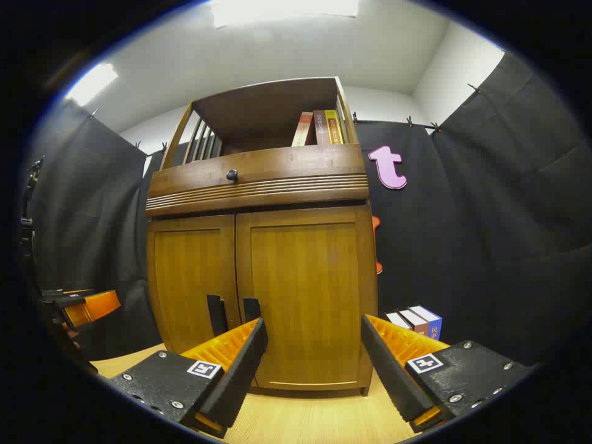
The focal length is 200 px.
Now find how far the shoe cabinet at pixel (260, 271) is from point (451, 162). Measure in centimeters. 117.9 cm.
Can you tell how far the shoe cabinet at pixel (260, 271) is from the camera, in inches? 15.3 in.
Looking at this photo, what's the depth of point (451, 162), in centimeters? 83.2 cm.
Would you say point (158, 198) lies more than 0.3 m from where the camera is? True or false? True.
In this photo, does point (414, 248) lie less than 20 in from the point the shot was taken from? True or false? False.
